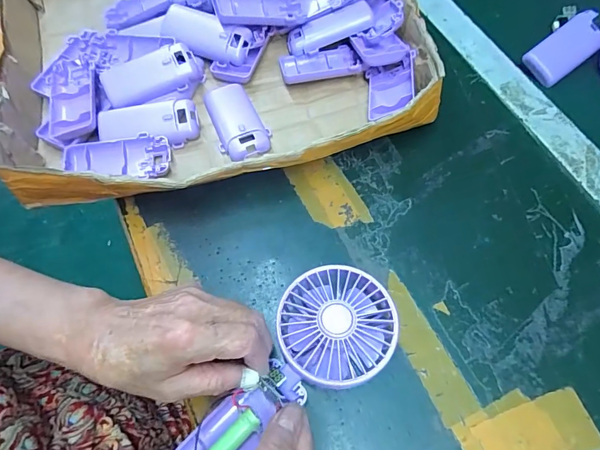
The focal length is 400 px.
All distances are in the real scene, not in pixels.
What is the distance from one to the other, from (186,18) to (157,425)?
406mm

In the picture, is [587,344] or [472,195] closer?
[587,344]

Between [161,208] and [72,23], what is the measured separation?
0.291 m

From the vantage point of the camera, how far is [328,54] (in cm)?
43.5

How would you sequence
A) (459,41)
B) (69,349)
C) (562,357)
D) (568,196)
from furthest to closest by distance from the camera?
1. (459,41)
2. (568,196)
3. (562,357)
4. (69,349)

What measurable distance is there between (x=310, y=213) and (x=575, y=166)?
0.259m

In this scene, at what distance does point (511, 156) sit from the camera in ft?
1.275

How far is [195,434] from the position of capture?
27.3cm

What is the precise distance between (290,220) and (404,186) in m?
0.114

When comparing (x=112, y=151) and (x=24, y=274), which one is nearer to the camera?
(x=24, y=274)

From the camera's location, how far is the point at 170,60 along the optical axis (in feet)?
1.299

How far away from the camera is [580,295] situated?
33.5 cm

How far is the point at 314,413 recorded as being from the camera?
299 mm

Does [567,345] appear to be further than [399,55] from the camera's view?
No

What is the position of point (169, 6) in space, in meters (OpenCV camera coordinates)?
(-0.145, -0.241, 0.437)

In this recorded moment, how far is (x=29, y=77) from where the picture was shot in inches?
15.91

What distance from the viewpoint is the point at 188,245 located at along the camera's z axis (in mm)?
356

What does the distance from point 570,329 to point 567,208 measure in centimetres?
11.3

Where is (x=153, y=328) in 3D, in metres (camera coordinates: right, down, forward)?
(-0.089, 0.063, 0.240)

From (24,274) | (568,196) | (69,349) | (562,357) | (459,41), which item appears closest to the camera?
(69,349)

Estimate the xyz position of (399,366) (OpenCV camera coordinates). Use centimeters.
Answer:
(7.8, 11.1, 31.0)

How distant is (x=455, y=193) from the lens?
373mm

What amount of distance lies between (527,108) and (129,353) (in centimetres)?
42.6
